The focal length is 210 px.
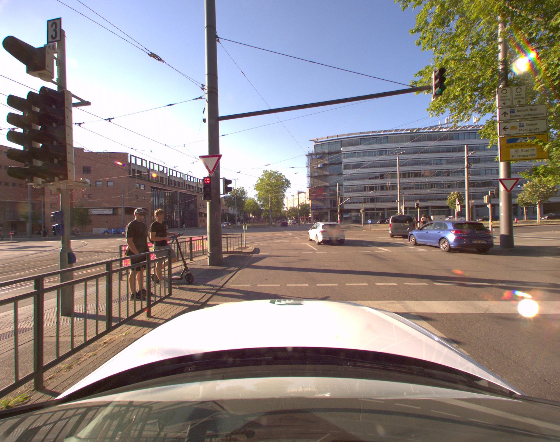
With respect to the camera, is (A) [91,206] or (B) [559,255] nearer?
(B) [559,255]

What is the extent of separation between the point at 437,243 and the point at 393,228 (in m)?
6.25

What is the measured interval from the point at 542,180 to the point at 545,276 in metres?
8.15

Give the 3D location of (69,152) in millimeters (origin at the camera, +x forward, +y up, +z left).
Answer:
(3184, 1010, 3263)

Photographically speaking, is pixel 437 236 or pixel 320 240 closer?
pixel 437 236

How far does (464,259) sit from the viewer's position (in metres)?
7.90

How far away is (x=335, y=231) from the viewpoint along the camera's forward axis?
12455 millimetres

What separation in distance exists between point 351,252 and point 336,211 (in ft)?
194

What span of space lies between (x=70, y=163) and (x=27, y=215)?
218 feet

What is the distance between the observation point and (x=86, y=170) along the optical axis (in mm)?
51868

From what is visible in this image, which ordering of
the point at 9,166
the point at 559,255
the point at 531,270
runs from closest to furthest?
1. the point at 531,270
2. the point at 559,255
3. the point at 9,166

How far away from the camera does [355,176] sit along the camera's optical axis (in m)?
59.4

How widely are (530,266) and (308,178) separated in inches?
2317

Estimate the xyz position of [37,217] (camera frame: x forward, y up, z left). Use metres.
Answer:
(45.88, 0.40, 53.99)

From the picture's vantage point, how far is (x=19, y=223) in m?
54.2

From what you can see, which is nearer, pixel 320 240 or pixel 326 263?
pixel 326 263

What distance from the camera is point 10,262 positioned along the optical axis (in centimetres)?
1031

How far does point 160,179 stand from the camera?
219 feet

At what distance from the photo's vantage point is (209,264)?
7566 mm

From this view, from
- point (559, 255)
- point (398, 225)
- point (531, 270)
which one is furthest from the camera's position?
point (398, 225)

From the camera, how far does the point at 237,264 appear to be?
7644 millimetres

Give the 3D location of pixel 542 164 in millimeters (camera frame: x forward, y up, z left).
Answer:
(9398, 2423, -11584)

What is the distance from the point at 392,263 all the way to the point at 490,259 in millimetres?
3806
